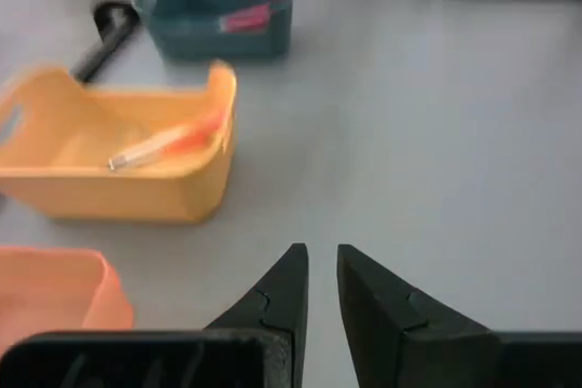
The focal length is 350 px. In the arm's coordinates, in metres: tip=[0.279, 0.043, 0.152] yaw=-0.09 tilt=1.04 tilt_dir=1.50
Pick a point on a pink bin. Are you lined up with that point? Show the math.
Pink bin: at (21, 291)
Where the gripper would land, going straight down: (312, 376)
Offset right in the picture ≈ -0.219 m
Offset up in the picture ≈ 0.055 m
Picture right, in the arm's axes = (cos(yaw), sin(yaw)) = (cos(-0.09), sin(-0.09)) = (0.996, -0.090)
Picture up, in the arm's axes = (-sin(yaw), cos(yaw)) = (0.090, 0.996)
Move = offset right · picture right + offset up · picture up = -0.219 · (0.996, -0.090) + 0.055 · (0.090, 0.996) = (-0.213, 0.074) m
New position = tip + move = (0.279, 0.043) + (-0.213, 0.074) = (0.066, 0.117) m
Distance to move = √((-0.213)² + 0.074²) = 0.225 m
Lined up (within 0.02 m)? 0.225 ≥ 0.02, so no
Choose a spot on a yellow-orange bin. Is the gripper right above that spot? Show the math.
Yellow-orange bin: at (73, 123)
Where the gripper would land, going straight down: (312, 376)
Offset right in the picture ≈ -0.244 m
Offset up in the picture ≈ 0.236 m
Picture right, in the arm's axes = (cos(yaw), sin(yaw)) = (cos(-0.09), sin(-0.09)) = (0.996, -0.090)
Picture up, in the arm's axes = (-sin(yaw), cos(yaw)) = (0.090, 0.996)
Move = offset right · picture right + offset up · picture up = -0.244 · (0.996, -0.090) + 0.236 · (0.090, 0.996) = (-0.222, 0.257) m
New position = tip + move = (0.279, 0.043) + (-0.222, 0.257) = (0.057, 0.300) m
Distance to move = √((-0.222)² + 0.257²) = 0.340 m
Lined up (within 0.02 m)? 0.340 ≥ 0.02, so no
